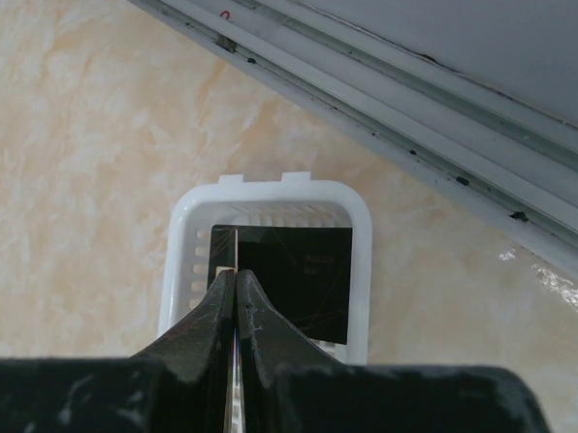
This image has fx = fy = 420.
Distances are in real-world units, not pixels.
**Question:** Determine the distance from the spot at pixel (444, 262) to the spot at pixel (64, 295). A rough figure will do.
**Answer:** approx. 267 millimetres

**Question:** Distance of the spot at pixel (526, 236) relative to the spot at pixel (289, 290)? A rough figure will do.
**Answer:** approx. 108 millimetres

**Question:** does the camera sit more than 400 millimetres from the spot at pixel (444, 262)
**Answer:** no

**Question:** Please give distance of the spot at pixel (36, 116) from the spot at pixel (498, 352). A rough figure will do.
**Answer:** approx. 381 millimetres

